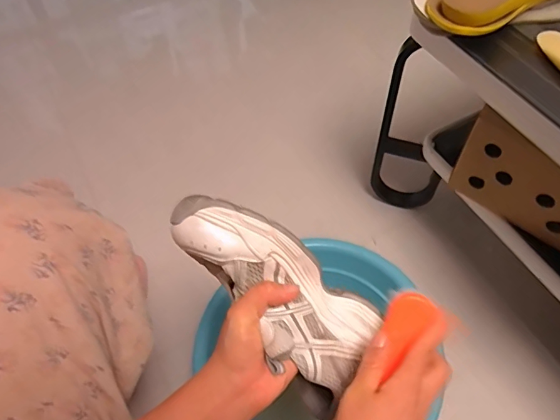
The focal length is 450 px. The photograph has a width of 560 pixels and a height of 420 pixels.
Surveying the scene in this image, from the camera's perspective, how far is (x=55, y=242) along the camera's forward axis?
36.2cm

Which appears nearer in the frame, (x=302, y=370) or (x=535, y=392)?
(x=302, y=370)

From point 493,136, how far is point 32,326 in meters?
0.559

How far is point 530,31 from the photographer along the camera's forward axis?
0.529 metres

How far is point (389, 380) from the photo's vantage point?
1.173 ft

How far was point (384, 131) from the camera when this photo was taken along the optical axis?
0.785 metres

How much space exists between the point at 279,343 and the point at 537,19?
19.76 inches

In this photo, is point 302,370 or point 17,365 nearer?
point 17,365

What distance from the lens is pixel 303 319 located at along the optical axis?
1.299 ft

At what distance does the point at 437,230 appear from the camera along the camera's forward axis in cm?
89.0

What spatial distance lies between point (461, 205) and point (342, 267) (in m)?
0.295

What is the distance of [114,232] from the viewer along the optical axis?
1.381 feet

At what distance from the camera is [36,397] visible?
348mm

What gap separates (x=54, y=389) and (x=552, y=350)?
86.9 centimetres

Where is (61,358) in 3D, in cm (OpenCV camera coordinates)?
(-16.7, 11.3, 36.3)

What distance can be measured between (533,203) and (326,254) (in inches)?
12.50

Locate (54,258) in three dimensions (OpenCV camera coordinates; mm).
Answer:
(-172, 36, 357)

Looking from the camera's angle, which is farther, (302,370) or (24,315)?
(302,370)

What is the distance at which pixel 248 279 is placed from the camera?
1.251ft

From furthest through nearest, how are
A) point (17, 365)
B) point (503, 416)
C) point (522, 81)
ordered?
point (503, 416) > point (522, 81) > point (17, 365)

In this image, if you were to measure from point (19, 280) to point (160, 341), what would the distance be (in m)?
0.490

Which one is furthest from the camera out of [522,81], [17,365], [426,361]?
[522,81]

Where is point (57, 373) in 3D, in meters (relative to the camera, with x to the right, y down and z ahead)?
(-0.167, 0.122, 0.357)
